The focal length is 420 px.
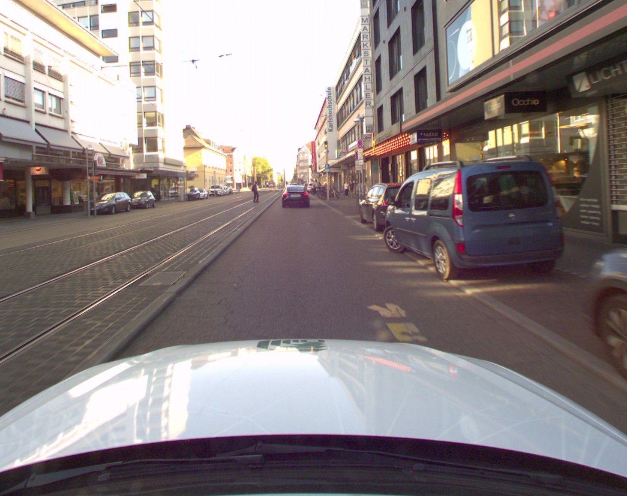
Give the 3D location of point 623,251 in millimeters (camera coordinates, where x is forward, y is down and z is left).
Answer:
(3450, 0, -2397)

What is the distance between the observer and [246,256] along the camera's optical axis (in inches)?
355

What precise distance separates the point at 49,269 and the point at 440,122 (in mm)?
14435

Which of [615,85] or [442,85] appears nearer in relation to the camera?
[615,85]

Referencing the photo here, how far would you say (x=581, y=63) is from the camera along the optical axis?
7824 millimetres

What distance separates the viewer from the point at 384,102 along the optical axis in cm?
2685

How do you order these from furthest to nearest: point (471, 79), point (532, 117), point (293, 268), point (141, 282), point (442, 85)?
1. point (442, 85)
2. point (471, 79)
3. point (532, 117)
4. point (293, 268)
5. point (141, 282)

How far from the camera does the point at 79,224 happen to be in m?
20.0

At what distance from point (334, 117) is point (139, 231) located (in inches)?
1775

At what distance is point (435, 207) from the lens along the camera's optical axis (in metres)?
6.72

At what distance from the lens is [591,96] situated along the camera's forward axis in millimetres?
8921

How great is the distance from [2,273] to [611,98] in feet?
41.8

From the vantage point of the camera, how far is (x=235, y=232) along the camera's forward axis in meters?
12.5

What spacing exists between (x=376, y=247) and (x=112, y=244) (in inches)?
272

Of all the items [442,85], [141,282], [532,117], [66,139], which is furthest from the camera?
[66,139]

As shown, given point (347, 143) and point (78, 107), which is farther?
point (347, 143)

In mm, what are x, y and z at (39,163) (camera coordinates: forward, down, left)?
(22914, -4838, 16123)

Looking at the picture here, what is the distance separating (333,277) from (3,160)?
2138cm

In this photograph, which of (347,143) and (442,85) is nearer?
(442,85)

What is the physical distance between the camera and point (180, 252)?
9.35m

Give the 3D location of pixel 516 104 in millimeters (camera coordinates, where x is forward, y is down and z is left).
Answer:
(9753, -3360, -4767)

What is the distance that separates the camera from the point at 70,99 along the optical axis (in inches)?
1163

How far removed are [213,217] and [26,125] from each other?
15.4m
